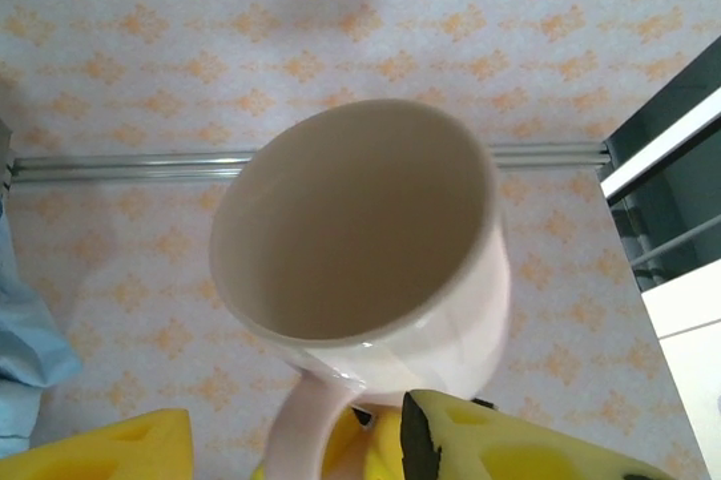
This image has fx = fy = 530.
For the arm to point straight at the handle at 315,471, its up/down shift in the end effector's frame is 2.0 in down.
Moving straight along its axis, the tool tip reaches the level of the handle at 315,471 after 1.2 in.
